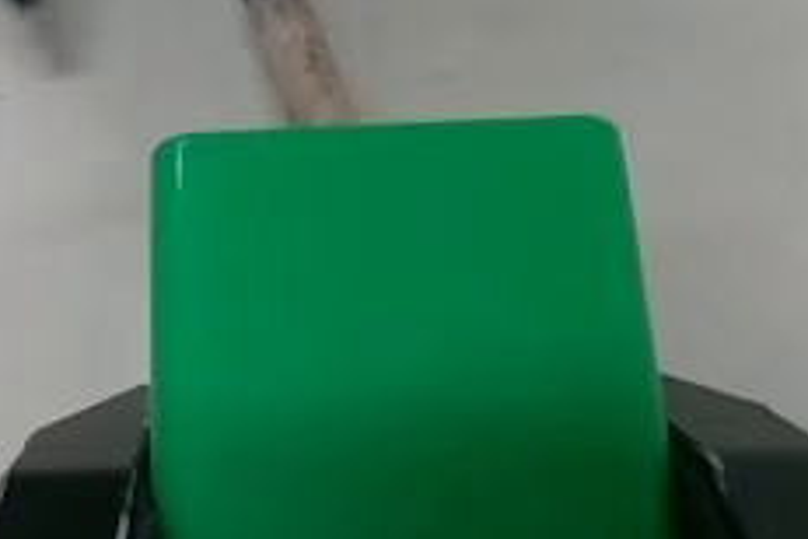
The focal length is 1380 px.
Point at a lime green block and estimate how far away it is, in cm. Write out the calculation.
Pixel: (407, 383)
Endpoints: (150, 399), (657, 373)
Apparent span = √((657 − 150)² + (399 − 373)²) = 508 px
Physical span ≈ 2.8 cm
Depth = focal length × physical span / apparent span = 1380 × 2.8 / 508 = 7.6 cm
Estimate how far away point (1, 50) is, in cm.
11.2
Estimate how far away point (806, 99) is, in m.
0.11
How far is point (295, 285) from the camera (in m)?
0.08
